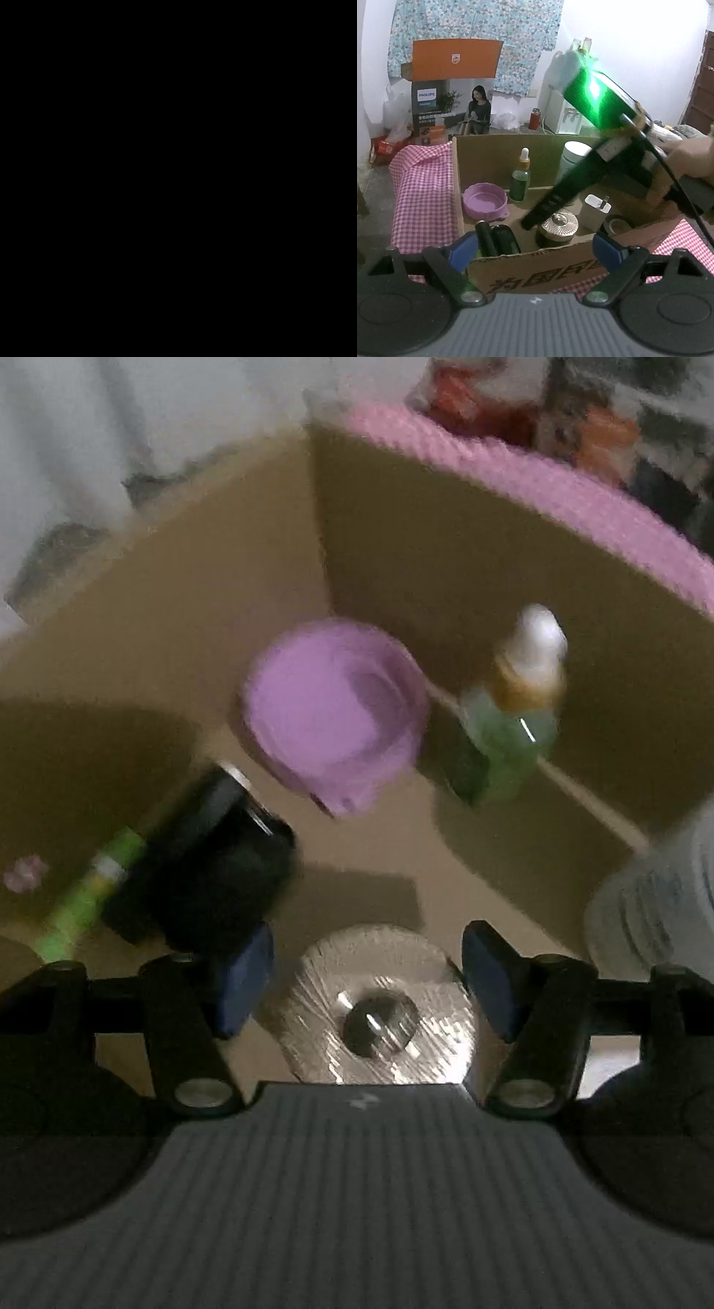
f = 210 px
Out of the red flask at (534, 118) and the open cardboard box at (504, 149), which one is the farther away?
In this photo, of the red flask at (534, 118) and the open cardboard box at (504, 149), the more distant one is the red flask.
How far is the surface at (458, 185) from me, looking through this camera?
In camera coordinates, the surface at (458, 185) has a depth of 209 mm.
How far apart are the purple bowl at (484, 201) and the tape roll at (617, 224) in real space, point to point?
The distance from the purple bowl at (484, 201) to the tape roll at (617, 224) is 233 mm.
The red flask at (534, 118) and the surface at (559, 47): distance?
The distance of the red flask at (534, 118) from the surface at (559, 47) is about 685 mm.
Could you check if the purple bowl at (484, 201) is closer to the camera than 530 mm?
Yep
